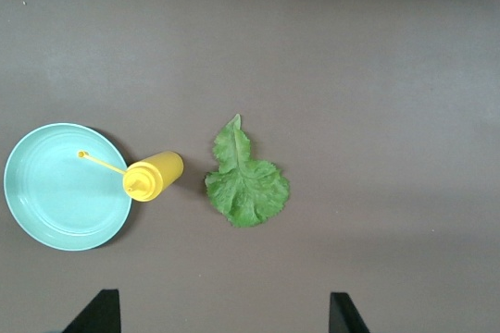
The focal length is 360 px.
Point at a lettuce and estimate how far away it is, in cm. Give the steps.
Position in the image: (247, 181)
Edge pixels: (214, 144), (268, 217)
Size in the image = √((268 - 214)² + (217 - 144)²) = 91 px
Actual size ≈ 14.2 cm
Distance from the camera = focal length · actual size / size in the image = 360 · 14.2 / 91 = 56.2 cm
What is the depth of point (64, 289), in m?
0.59
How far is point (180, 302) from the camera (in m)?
0.59
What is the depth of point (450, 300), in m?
0.58
